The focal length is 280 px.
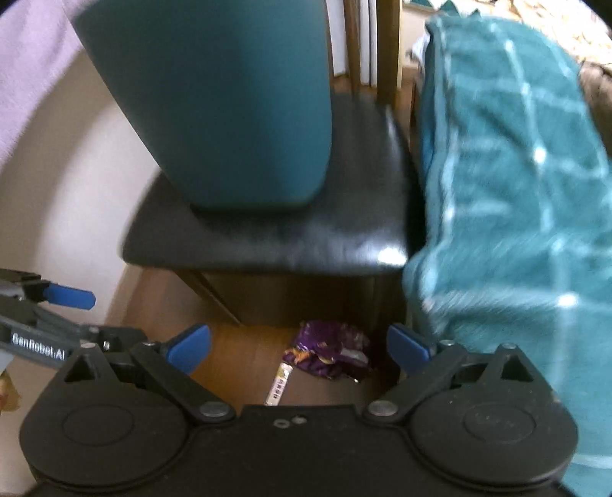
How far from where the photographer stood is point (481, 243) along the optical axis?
20.8 cm

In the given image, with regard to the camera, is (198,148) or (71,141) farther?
(71,141)

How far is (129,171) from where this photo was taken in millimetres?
747

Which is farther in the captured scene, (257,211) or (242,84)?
(257,211)

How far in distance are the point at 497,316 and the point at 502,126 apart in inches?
7.50

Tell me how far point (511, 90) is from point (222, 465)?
358 mm

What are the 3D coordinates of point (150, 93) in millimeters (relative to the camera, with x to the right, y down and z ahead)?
(-102, -112, 147)

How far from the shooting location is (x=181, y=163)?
0.769ft

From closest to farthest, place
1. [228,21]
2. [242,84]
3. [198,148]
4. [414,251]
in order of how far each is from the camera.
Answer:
1. [228,21]
2. [242,84]
3. [198,148]
4. [414,251]

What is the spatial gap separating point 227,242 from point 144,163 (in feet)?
2.365

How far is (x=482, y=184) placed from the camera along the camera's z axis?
8.84 inches

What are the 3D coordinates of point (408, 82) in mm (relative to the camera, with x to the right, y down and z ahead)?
(513, -858, 1116)

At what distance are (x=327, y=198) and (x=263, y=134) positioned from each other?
0.455 feet

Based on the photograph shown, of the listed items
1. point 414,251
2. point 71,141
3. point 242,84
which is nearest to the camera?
point 242,84

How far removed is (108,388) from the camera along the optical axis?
54mm

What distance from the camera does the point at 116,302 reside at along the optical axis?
736 mm

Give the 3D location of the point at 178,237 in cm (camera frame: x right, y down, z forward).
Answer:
(-15.7, -2.8, 33.9)

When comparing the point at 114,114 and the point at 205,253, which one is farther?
the point at 114,114

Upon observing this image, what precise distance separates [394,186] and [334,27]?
4.048 feet

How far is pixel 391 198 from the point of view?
306 mm

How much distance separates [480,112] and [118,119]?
34.92 inches

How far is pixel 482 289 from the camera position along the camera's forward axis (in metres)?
0.191

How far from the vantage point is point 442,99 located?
278mm
